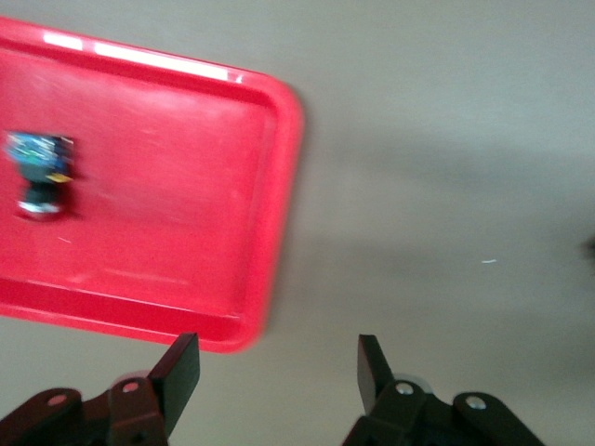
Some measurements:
the red tray at (162, 250) forward distance from tips along the approach axis - 0.19 meters
the red tray at (162, 250) offset left or right of the gripper - 0.13 meters left
in-hand camera vertical offset from the gripper's centerline to the red tray at (162, 250) - 0.02 meters up
